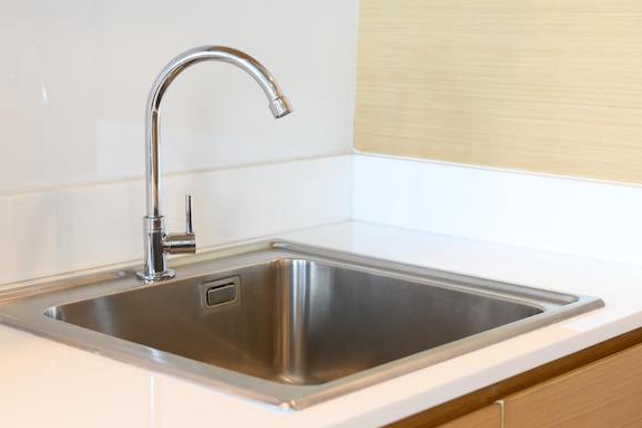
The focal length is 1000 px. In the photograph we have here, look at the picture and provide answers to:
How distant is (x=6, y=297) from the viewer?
138 centimetres

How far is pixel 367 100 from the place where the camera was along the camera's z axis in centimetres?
200

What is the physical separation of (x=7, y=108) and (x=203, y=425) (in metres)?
0.68

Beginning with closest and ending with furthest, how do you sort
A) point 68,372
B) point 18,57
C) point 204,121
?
point 68,372, point 18,57, point 204,121

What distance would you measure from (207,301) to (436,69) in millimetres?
645

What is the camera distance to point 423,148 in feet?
6.26

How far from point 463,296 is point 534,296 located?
4.1 inches

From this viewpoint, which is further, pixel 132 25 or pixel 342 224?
pixel 342 224

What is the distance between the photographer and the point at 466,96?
1839 millimetres

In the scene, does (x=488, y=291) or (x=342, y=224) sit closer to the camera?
(x=488, y=291)

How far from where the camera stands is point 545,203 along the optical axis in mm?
1746

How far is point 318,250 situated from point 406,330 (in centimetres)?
23

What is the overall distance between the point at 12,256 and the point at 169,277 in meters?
0.23

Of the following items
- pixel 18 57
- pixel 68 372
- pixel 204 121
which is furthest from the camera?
pixel 204 121

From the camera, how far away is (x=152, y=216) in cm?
150

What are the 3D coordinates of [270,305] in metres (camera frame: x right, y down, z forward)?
(-0.08, 0.15, 1.67)

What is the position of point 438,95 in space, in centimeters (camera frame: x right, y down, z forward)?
(22, -22, 188)

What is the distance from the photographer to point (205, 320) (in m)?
1.57

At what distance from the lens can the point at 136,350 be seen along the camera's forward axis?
3.80 ft

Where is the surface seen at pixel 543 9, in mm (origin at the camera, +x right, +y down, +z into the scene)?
(380, -350, 1718)

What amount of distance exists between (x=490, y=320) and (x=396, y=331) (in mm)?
174

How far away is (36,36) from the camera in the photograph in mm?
1451

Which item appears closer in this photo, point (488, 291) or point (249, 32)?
point (488, 291)
